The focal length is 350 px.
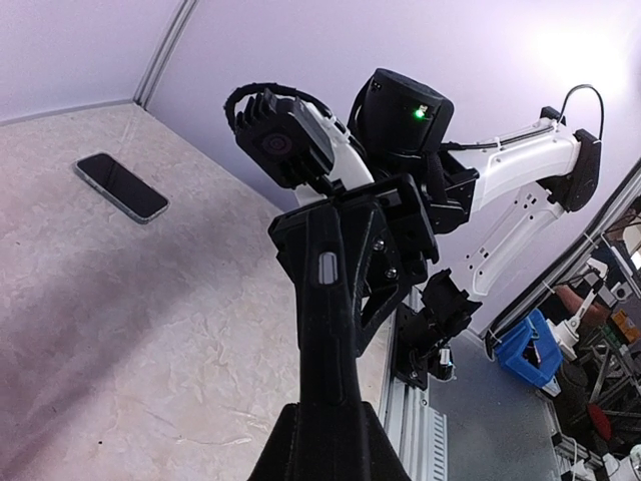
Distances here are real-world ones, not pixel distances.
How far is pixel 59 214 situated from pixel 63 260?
0.076 metres

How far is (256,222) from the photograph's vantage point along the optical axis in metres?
0.613

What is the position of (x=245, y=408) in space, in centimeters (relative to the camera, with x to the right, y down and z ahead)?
(-7.7, 17.1, 32.9)

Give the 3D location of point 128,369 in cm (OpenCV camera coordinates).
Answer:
(-18.0, 12.0, 28.2)

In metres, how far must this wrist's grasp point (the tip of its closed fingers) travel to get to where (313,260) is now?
0.046

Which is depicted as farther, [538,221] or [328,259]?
[538,221]

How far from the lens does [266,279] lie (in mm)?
512

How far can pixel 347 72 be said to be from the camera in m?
0.640

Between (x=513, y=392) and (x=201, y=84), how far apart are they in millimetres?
992

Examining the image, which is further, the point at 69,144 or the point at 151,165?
the point at 151,165

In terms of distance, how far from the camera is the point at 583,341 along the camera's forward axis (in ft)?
9.221

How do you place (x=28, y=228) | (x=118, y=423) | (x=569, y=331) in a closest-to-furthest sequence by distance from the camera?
(x=118, y=423) < (x=28, y=228) < (x=569, y=331)

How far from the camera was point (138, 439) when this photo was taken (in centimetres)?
23.8

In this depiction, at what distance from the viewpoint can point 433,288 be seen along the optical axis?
53.4cm

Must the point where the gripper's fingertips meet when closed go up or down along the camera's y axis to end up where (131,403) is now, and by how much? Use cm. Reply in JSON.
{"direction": "down", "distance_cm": 9.3}

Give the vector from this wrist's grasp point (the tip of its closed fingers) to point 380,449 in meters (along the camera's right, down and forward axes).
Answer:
(0.011, -0.007, -0.030)

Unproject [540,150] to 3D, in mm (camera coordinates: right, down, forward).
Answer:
(243, -100, 333)

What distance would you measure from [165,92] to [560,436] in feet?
4.022

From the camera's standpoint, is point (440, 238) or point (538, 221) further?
point (440, 238)

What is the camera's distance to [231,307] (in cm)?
42.8

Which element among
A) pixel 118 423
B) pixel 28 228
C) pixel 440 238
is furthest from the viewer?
pixel 440 238

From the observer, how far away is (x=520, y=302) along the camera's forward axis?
0.731 m

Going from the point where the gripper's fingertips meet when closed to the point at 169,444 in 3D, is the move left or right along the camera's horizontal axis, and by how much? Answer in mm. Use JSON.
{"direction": "left", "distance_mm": 133}

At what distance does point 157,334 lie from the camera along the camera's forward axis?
0.332 meters

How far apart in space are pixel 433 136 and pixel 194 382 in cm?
31.1

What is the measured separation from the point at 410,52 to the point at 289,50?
0.787ft

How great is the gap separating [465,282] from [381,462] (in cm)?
47.4
